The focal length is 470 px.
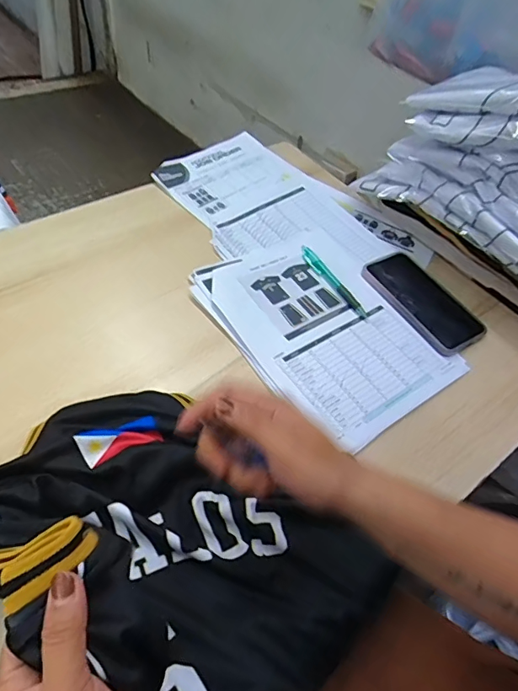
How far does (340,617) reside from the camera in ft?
1.254

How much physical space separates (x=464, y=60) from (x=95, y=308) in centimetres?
64.1

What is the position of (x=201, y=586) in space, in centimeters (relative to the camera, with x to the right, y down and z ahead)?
(-4.8, 20.3, 38.5)

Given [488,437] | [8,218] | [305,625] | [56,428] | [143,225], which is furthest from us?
[8,218]

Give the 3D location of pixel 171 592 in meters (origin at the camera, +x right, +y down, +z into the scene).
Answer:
(-0.073, 0.205, 0.379)

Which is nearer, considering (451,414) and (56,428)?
(56,428)

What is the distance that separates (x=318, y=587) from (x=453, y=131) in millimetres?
530

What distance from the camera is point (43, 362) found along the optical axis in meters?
0.503

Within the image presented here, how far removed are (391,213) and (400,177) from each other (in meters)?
0.068

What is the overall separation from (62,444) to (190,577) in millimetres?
159

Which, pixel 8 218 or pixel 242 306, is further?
pixel 8 218

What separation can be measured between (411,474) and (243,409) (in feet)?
0.824

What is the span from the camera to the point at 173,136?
2336 millimetres

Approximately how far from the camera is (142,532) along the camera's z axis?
1.316 ft

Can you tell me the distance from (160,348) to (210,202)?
28.0 cm

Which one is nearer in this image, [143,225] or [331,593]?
[331,593]

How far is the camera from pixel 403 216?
70.6 centimetres

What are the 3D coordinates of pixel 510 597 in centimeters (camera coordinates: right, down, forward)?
(17.7, 17.8, 32.3)

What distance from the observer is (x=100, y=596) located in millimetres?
260

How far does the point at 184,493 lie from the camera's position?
0.424 meters

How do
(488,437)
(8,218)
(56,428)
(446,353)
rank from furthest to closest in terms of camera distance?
(8,218), (446,353), (488,437), (56,428)

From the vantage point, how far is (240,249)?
0.647 m

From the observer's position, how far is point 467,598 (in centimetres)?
32.9
